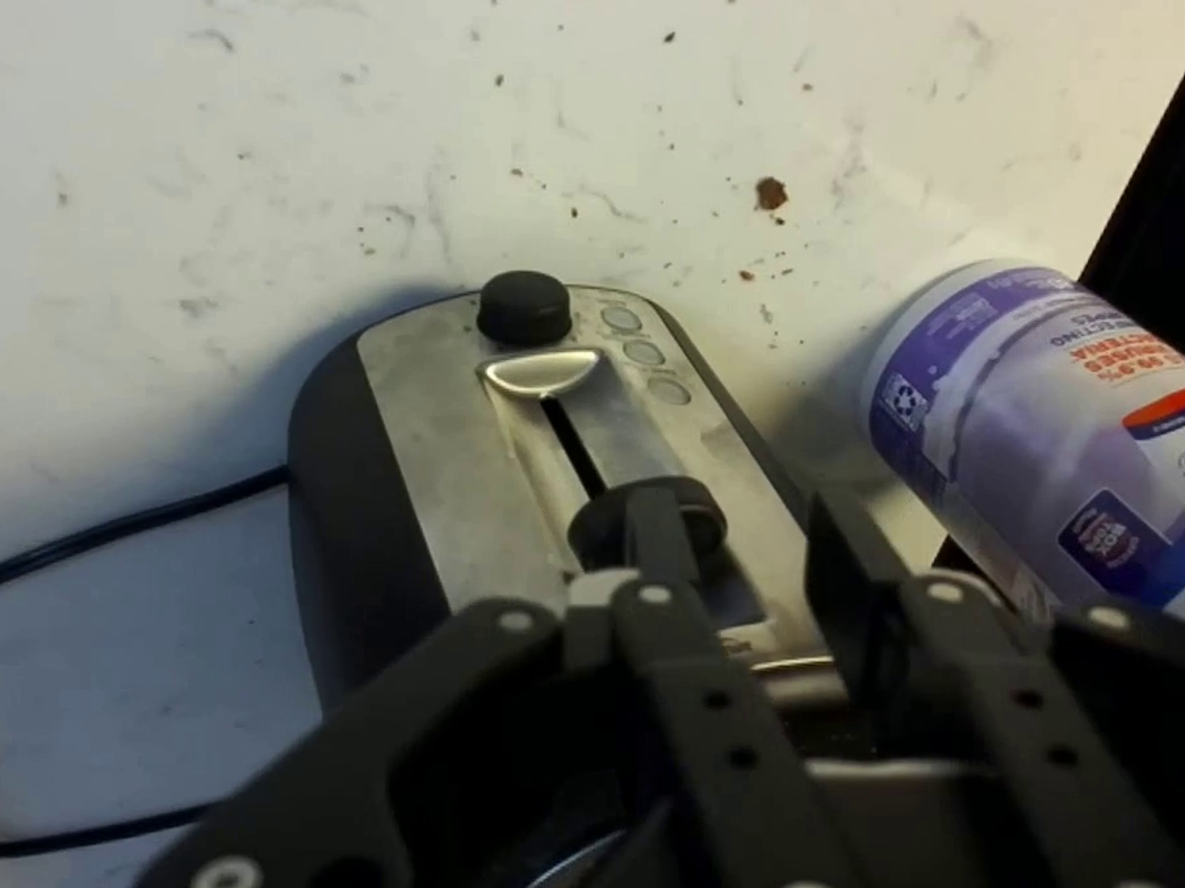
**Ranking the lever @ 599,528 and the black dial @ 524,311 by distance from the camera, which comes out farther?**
My answer is the black dial.

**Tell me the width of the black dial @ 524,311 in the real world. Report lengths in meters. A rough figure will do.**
About 0.03 m.

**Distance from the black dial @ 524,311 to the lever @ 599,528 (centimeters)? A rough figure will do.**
Looks like 9 cm.

